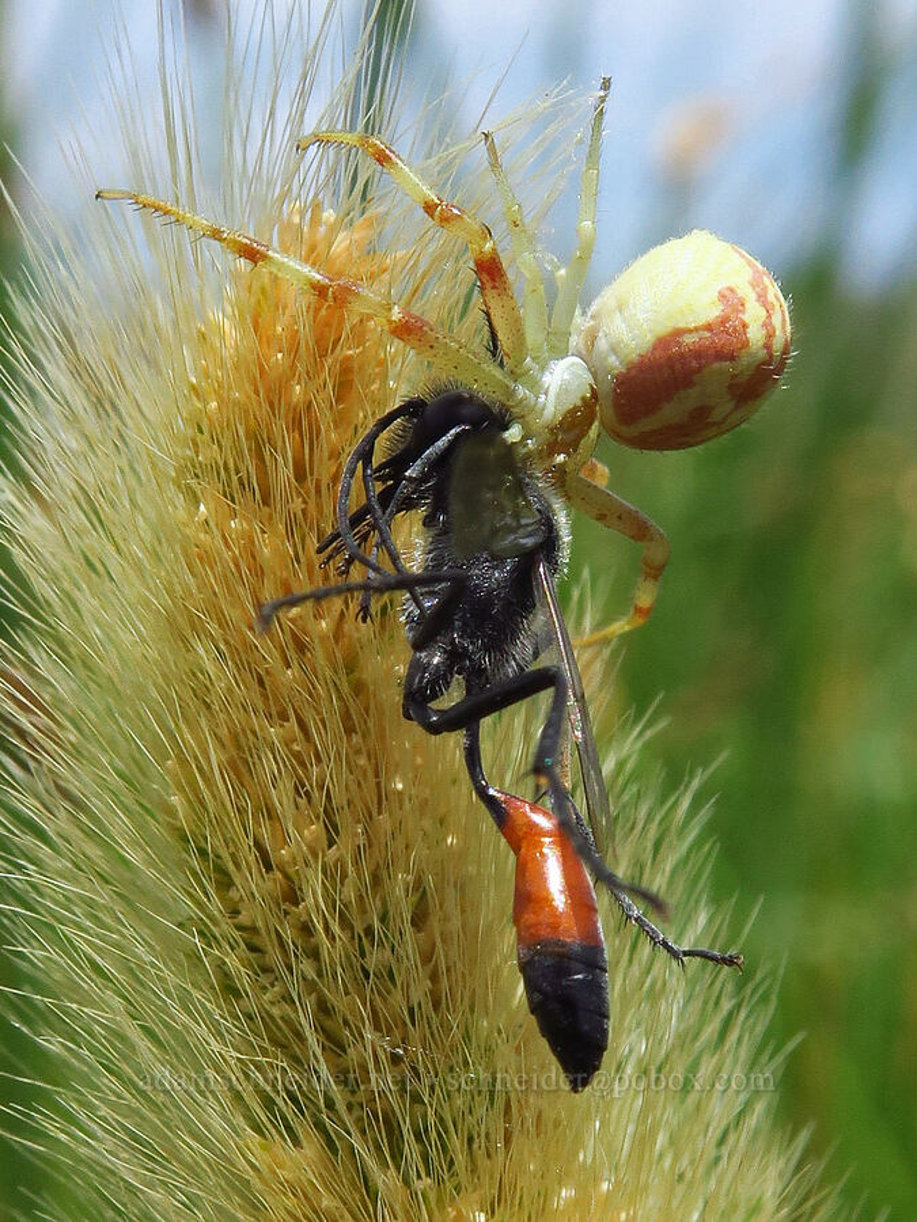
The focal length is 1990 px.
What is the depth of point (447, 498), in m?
0.048
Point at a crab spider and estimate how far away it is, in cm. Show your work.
Pixel: (564, 355)
Endpoints: (102, 192), (749, 414)
Size in the image = sqrt((749 - 102)**2 + (414 - 192)**2) = 684 px
Physical size ~ 1.7 cm
Distance from the camera = focal length * physical size / size in the image = 1990 * 1.7 / 684 = 4.9 cm
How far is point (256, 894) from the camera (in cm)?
4.4
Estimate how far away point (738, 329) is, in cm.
5.0
